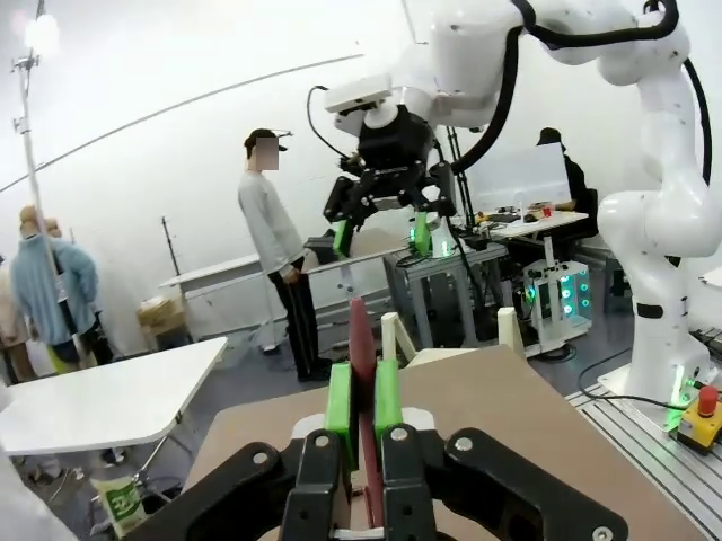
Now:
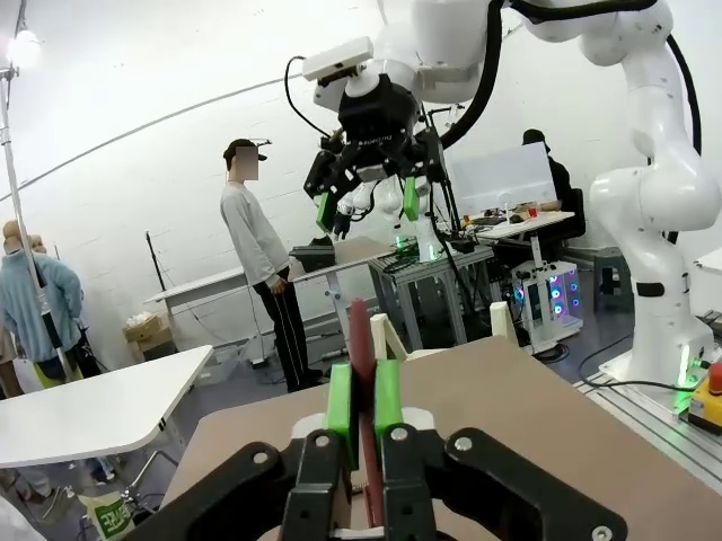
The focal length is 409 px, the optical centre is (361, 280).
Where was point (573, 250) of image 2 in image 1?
[587, 249]
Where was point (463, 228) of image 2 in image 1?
[477, 224]
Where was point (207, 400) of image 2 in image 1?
[218, 385]
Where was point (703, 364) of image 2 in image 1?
[696, 384]
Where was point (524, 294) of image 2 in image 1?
[534, 293]
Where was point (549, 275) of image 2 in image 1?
[561, 275]
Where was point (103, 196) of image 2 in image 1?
[119, 180]
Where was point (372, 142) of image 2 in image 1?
[389, 172]
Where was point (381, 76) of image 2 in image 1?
[400, 107]
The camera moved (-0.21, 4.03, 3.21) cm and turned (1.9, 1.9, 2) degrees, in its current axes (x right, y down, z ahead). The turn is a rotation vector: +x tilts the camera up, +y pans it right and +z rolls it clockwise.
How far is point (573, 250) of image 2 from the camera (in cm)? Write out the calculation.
In image 1: (587, 249)
Lens distortion: too large to triangulate
Estimated depth ≈ 357.7 cm
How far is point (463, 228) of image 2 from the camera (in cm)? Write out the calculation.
In image 1: (477, 224)
Lens distortion: small
Corrected for the turn = (477, 224) rotated by (-1.9, -1.9, -2) degrees = (460, 234)
Shift in y = 234 - 228 = 6 px, too small to triangulate
Estimated depth ≈ 271.1 cm
